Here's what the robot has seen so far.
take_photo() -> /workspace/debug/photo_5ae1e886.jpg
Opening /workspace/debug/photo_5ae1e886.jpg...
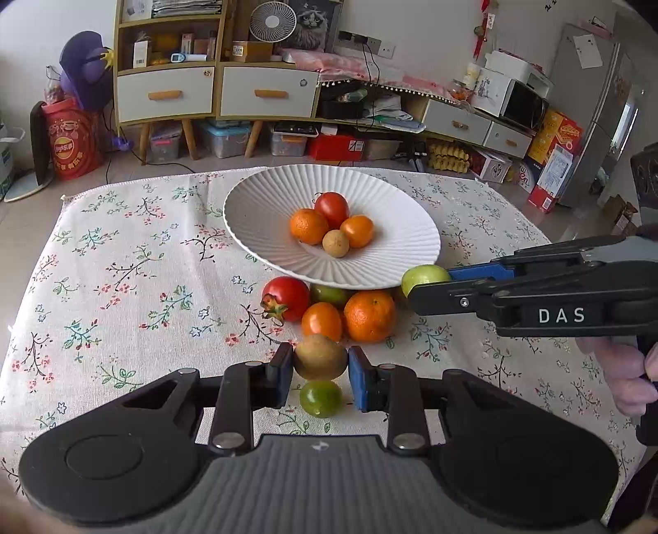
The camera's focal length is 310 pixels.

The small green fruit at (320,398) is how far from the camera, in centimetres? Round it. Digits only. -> 18
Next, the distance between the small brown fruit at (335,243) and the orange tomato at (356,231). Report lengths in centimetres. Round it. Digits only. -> 3
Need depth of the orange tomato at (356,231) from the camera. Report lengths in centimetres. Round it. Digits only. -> 29
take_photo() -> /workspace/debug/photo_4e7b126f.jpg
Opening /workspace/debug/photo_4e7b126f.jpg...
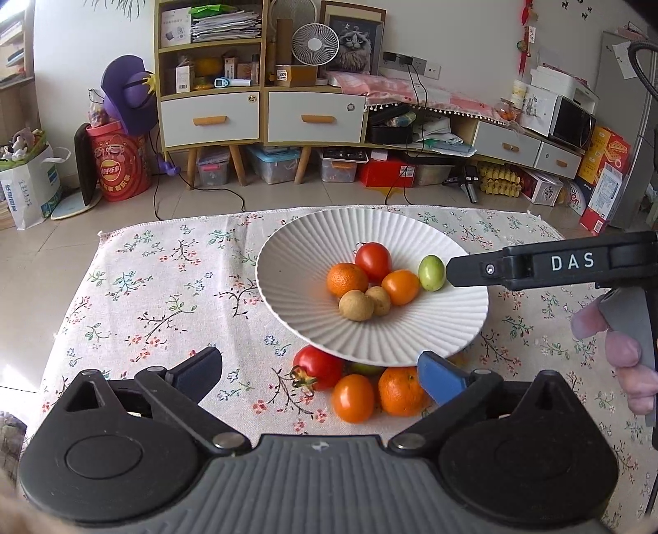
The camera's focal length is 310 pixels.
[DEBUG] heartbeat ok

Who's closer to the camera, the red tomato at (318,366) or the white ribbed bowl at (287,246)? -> red tomato
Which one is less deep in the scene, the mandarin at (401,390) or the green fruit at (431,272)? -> mandarin
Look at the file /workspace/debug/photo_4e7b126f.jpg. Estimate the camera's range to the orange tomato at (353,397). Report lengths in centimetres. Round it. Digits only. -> 20
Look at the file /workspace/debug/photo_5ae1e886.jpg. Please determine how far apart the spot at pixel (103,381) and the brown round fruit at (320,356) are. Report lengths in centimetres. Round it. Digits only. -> 16
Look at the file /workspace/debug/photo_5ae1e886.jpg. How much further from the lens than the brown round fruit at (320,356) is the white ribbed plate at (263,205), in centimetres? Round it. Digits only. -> 16
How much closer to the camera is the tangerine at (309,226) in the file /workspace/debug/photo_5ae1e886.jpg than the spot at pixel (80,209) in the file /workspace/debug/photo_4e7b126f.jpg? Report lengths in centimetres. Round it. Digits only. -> 69
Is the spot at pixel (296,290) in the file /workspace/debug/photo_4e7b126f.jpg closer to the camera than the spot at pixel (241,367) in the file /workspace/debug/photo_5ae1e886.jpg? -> no
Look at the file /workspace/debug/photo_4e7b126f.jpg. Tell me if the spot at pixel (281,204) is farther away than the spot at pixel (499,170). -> no
